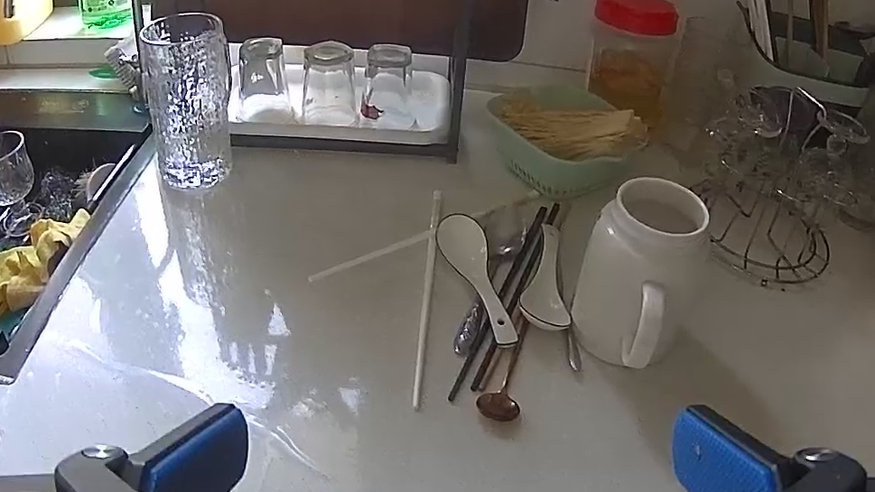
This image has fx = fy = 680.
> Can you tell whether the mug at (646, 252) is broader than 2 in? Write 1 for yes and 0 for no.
1
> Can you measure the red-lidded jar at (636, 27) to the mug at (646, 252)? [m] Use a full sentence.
From the red-lidded jar at (636, 27) to the mug at (646, 252) it is 0.337 m.
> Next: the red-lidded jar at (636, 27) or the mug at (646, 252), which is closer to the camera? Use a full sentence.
In the depth comparison of the red-lidded jar at (636, 27) and the mug at (646, 252), the closer one is the mug.
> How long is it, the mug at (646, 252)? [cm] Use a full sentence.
The maximum extent of the mug at (646, 252) is roughly 14.5 cm.
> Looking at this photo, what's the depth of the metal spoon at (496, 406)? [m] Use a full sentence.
From the lens, the metal spoon at (496, 406) is about 0.471 m away.
